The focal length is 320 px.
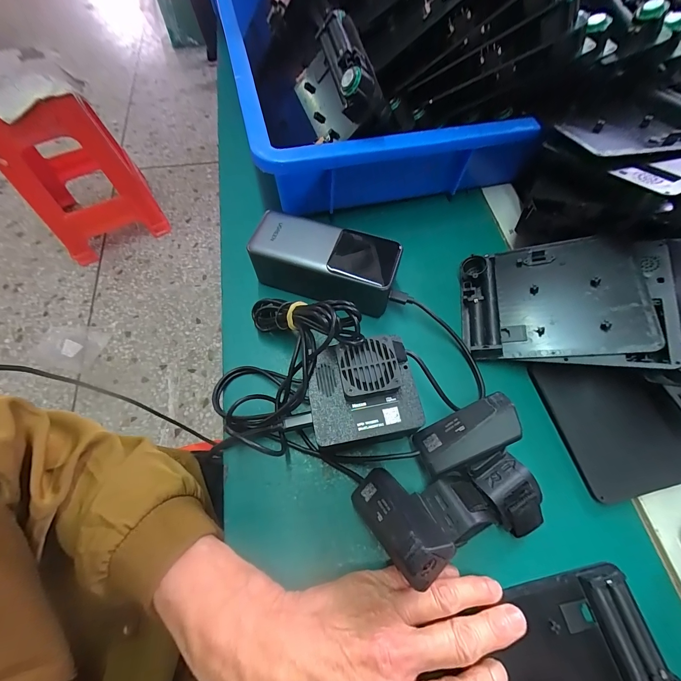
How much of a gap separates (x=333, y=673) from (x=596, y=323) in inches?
11.30

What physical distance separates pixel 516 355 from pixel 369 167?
0.206 meters

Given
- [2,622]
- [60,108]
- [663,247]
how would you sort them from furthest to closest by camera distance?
[60,108]
[663,247]
[2,622]

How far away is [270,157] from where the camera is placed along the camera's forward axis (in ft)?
0.842

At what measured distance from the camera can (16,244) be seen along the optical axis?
1.314 meters

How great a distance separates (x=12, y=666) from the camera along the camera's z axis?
17.4 centimetres

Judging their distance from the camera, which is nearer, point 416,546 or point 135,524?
point 416,546

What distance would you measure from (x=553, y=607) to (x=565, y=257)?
0.265 metres

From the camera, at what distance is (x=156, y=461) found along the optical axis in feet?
0.823

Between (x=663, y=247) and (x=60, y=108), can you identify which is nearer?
(x=663, y=247)

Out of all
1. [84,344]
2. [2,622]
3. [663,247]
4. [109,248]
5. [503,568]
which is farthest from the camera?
[109,248]

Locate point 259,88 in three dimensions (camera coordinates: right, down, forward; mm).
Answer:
(-105, -325, 415)

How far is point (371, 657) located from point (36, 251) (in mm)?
1751

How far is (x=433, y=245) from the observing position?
33.6 centimetres

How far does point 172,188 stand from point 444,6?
157.0 centimetres

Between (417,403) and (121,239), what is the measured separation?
5.088 feet

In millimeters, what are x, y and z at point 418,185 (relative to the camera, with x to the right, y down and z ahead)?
(81, -162, 334)

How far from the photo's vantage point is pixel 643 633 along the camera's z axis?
0.195 metres

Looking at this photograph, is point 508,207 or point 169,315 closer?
point 508,207

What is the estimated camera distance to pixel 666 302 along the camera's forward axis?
0.787ft

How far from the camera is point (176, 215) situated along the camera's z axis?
1.417 m

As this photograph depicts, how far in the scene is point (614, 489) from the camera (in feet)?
0.769

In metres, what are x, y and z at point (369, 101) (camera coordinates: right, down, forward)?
(0.023, -0.186, 0.250)
